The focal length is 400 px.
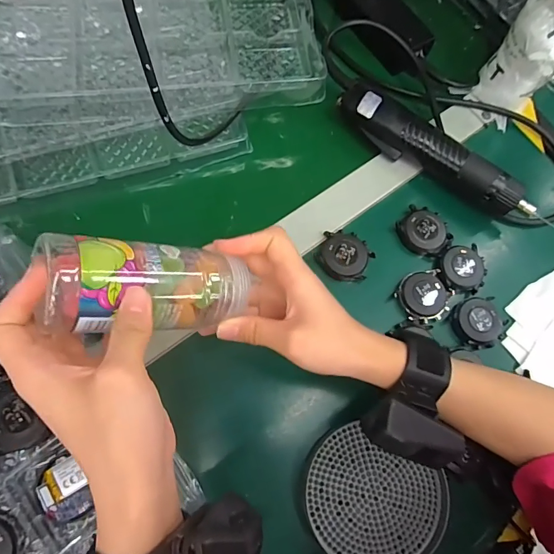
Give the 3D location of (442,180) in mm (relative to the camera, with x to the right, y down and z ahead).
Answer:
(167, -95, 414)

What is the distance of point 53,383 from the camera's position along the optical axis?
0.190 meters

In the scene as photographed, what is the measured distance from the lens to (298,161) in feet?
1.407

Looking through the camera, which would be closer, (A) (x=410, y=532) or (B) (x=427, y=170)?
(A) (x=410, y=532)

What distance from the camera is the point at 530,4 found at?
0.392 metres

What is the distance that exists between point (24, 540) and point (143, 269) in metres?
0.188

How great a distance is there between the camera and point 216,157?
41.0cm

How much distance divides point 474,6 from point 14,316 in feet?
1.911

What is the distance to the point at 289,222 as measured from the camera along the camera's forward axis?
0.404 metres

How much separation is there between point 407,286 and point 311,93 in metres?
0.204

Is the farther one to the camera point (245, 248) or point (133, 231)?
point (133, 231)

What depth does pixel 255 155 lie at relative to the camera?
1.399 feet

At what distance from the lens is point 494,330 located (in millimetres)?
368

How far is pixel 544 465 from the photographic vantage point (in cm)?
28.1

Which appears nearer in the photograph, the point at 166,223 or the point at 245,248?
the point at 245,248

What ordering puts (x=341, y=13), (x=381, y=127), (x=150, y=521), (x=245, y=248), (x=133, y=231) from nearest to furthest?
1. (x=150, y=521)
2. (x=245, y=248)
3. (x=133, y=231)
4. (x=381, y=127)
5. (x=341, y=13)

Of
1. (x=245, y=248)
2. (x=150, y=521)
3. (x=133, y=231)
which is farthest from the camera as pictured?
(x=133, y=231)

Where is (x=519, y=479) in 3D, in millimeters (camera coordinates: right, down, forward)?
(191, 160, 303)

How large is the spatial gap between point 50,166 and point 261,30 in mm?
243

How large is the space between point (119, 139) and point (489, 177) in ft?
1.168

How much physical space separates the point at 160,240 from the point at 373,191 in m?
0.218

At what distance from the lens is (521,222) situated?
0.409 metres

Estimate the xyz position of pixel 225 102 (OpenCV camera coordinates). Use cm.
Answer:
(-5.0, -16.8, 40.9)
